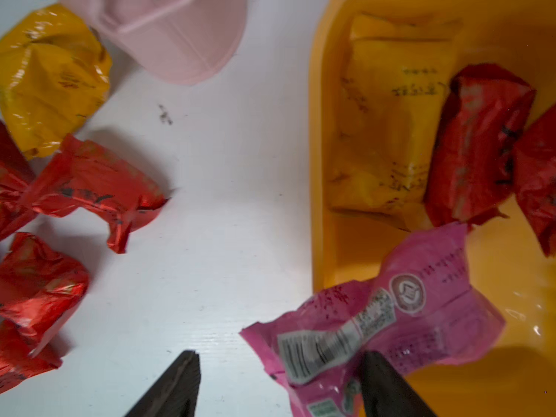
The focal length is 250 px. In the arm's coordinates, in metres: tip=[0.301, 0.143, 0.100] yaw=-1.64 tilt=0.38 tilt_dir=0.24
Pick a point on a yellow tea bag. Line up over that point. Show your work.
Yellow tea bag: pixel (391, 128)
Where the gripper would land: (289, 280)
Error right in the image ≈ 0.053 m
Error up in the image ≈ 0.091 m
Image right, in the arm's axes = (cos(yaw), sin(yaw)) = (cos(-1.64), sin(-1.64)) = (-0.069, -0.998)
Image up, in the arm's axes = (-sin(yaw), cos(yaw)) = (0.998, -0.069)
Move = error right × image right + error up × image up = 0.053 × (-0.069, -0.998) + 0.091 × (0.998, -0.069) = (0.087, -0.059) m
Target = tip + move = (0.301, 0.143) + (0.087, -0.059) = (0.388, 0.084) m
Length of the move = √(0.087² + (-0.059)²) = 0.105 m
Lined up before moving (within 0.02 m)? 0.105 ≥ 0.02, so no
